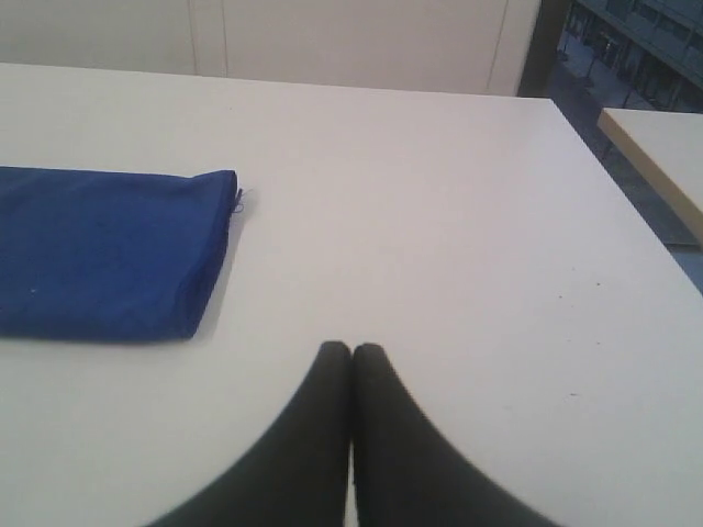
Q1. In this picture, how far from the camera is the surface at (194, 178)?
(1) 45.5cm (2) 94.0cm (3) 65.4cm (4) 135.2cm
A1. 1

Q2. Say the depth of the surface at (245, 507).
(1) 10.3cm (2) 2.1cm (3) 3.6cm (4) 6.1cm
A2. 4

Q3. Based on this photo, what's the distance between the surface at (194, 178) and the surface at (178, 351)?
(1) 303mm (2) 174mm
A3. 2

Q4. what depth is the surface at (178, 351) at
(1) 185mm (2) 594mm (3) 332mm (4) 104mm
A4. 3

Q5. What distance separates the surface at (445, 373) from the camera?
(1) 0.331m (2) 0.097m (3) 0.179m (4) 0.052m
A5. 1

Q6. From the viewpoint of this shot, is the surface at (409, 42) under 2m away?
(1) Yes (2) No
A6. 1

